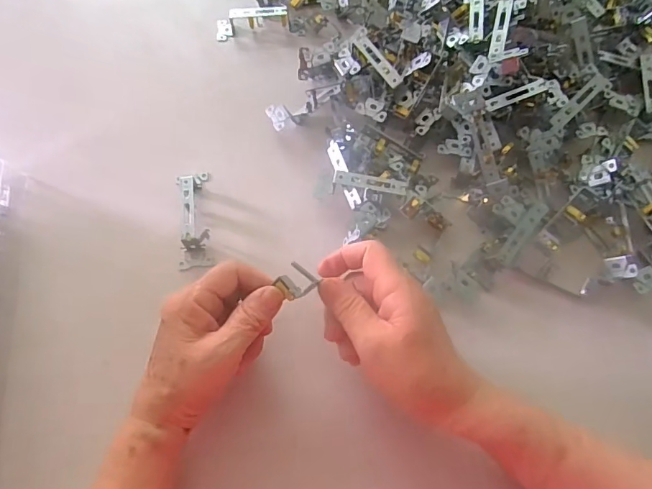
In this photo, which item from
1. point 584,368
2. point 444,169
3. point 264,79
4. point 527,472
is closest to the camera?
point 527,472

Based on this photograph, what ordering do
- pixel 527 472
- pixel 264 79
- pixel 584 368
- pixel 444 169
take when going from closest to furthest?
1. pixel 527 472
2. pixel 584 368
3. pixel 444 169
4. pixel 264 79

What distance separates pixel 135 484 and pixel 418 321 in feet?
0.693

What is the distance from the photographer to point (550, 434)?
28.9 cm

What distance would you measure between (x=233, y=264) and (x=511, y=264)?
0.244m

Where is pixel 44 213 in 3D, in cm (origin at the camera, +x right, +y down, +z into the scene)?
(-27.7, -3.0, 44.6)

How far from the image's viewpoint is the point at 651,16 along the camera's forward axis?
489 millimetres

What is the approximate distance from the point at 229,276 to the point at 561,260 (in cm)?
29.7

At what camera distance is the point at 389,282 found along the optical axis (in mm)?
315

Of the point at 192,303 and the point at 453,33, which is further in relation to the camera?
the point at 453,33

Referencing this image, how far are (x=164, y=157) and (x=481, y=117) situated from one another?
32.7 centimetres

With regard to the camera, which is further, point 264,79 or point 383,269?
point 264,79

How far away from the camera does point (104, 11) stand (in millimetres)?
586

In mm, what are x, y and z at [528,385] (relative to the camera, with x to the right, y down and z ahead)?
(172, 120, 375)

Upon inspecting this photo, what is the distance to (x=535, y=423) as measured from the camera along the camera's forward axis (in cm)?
29.4

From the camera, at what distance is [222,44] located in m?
0.549

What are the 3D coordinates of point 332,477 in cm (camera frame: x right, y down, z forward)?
(0.6, 18.4, 35.0)

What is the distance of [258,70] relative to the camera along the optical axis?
1.710ft

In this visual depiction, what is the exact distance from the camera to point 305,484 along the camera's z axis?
34.8 cm

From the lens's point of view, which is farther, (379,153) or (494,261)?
(379,153)

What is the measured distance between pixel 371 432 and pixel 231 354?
0.136 meters

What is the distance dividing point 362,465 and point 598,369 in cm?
22.1

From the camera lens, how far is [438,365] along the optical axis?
0.291 metres
